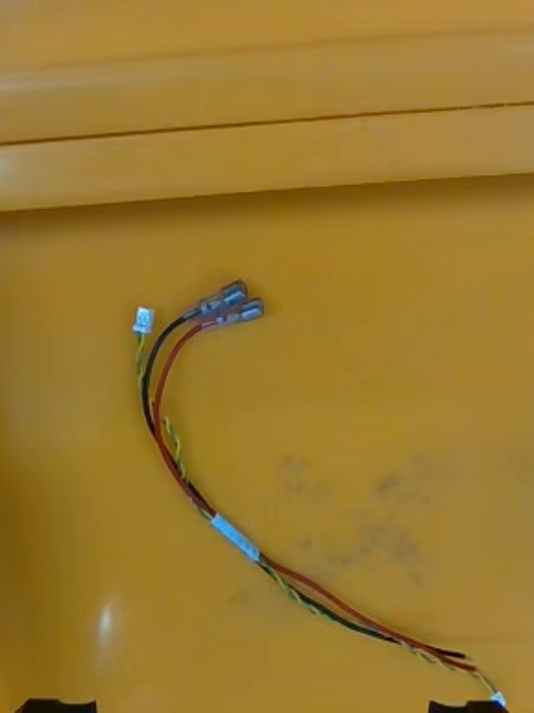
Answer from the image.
Pixel (104, 462) sits 26.6 centimeters from the camera.
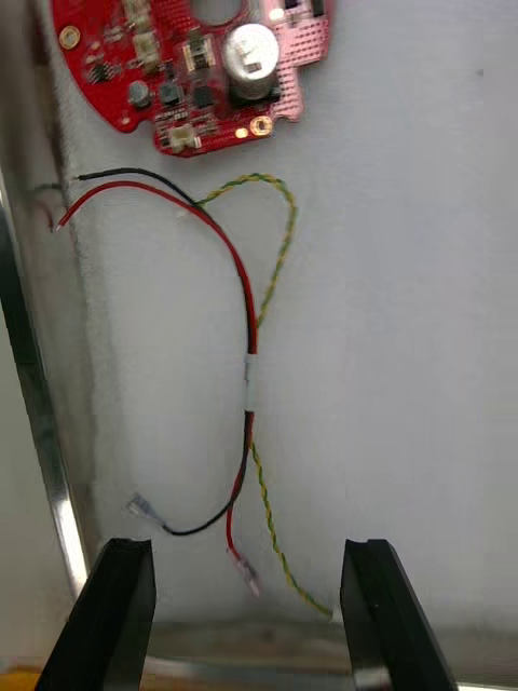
Pixel (351, 48) sits 13.8 centimeters from the camera.
